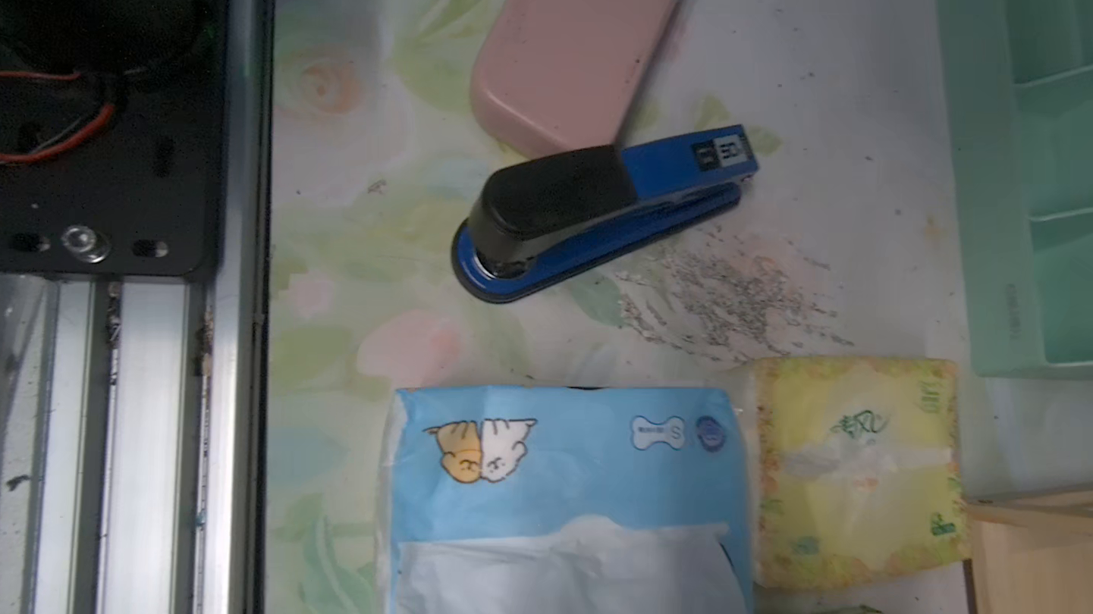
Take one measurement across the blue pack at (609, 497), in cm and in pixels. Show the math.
Real size: about 13.7 cm
Edge pixels: (390, 493), (747, 500)
Apparent size = sqrt((747 - 390)^2 + (500 - 493)^2) = 357 px
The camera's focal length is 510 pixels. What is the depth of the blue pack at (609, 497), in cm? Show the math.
Distance from the camera = focal length * real size / apparent size = 510 * 13.7 / 357 = 19.6 cm
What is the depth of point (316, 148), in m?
0.225
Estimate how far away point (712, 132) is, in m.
0.245
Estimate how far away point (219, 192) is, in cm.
20.8
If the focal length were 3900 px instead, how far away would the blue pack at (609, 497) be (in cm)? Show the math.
Distance from the camera = focal length * real size / apparent size = 3900 * 13.7 / 357 = 149.7 cm
